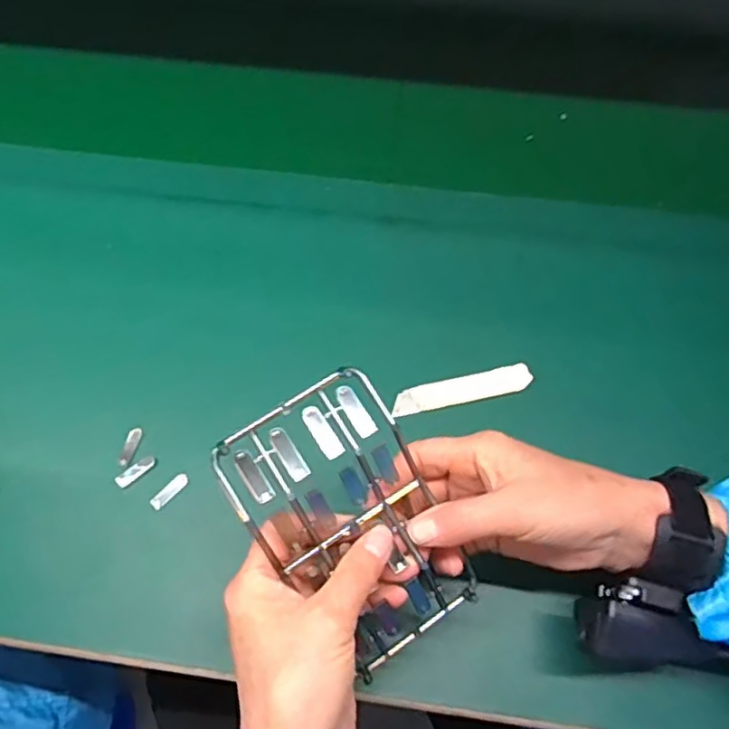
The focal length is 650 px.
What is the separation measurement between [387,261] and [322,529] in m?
0.293

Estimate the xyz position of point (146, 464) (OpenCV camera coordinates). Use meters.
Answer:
(-0.151, 0.069, 0.450)

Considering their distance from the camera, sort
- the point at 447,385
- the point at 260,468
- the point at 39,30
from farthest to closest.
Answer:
1. the point at 39,30
2. the point at 447,385
3. the point at 260,468

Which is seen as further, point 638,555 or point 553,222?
point 553,222

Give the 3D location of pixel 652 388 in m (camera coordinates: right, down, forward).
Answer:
(0.256, 0.021, 0.576)

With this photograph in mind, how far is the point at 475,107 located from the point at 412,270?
0.538ft

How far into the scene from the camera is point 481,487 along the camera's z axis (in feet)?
1.177

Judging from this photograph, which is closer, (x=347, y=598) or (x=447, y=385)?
(x=347, y=598)

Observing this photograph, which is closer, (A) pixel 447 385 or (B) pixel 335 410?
(B) pixel 335 410

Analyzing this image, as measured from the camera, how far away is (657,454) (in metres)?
0.577

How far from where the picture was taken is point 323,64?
1679 mm

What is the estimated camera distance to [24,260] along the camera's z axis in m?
0.527

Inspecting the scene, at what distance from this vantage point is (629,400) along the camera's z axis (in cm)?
58.1

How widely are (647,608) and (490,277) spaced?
0.307m

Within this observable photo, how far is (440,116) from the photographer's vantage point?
0.603m

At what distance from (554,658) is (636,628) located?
0.079 m

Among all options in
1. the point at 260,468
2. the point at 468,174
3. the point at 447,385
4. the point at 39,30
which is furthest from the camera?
the point at 39,30

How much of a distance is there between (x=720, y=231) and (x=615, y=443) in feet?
0.661

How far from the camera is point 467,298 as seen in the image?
22.60 inches

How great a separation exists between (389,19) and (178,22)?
1.830 feet

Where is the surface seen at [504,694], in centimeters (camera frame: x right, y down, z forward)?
(8.6, 20.2, 39.9)

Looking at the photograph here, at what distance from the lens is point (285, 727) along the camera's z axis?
272 mm

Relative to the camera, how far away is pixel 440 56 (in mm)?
1548
